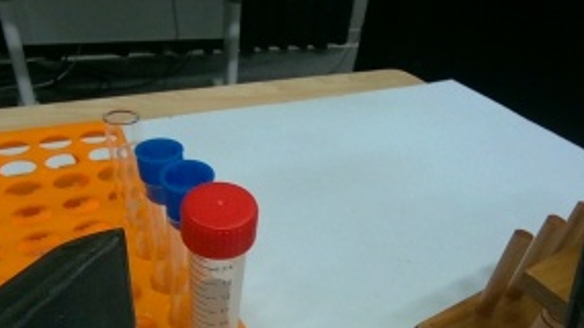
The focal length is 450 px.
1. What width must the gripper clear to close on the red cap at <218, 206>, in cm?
2.0 centimeters
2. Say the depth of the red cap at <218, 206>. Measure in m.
0.119 meters
